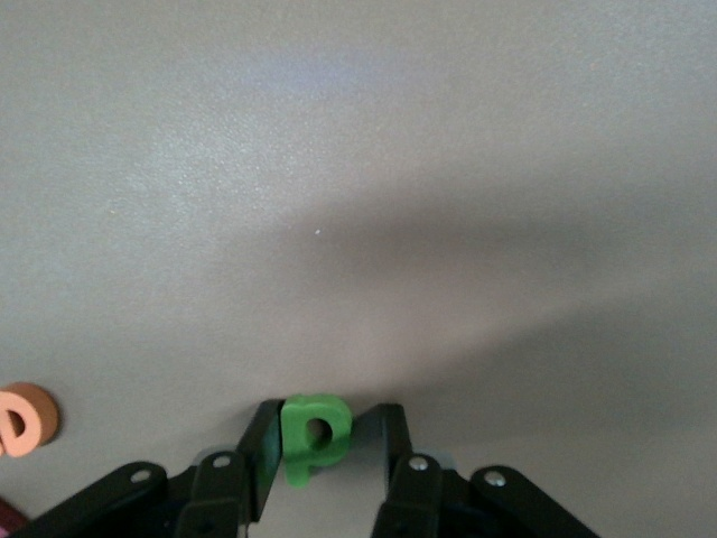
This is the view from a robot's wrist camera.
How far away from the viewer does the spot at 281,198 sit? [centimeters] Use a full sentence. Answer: Relative to the camera, the spot at 281,198 sits at a depth of 14.4 cm.
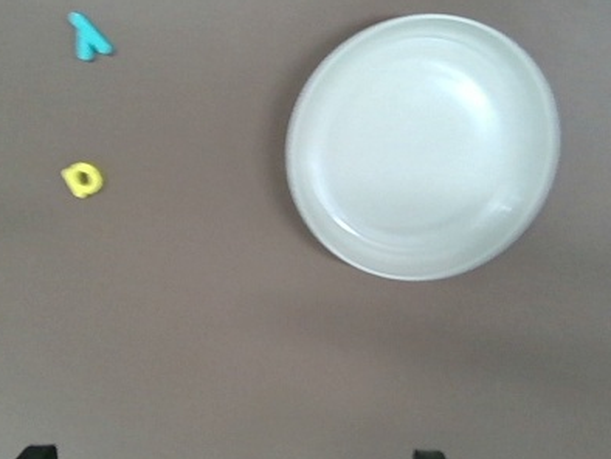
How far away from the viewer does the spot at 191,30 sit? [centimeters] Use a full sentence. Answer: Relative to the camera, the spot at 191,30 sits at a depth of 43.9 cm.
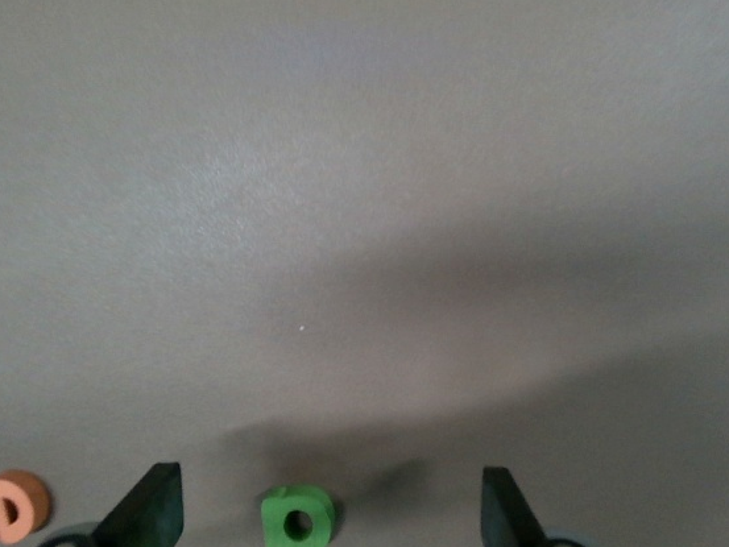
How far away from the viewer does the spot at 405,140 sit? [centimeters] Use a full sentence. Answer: Relative to the camera, the spot at 405,140 sits at a depth of 17.0 cm.
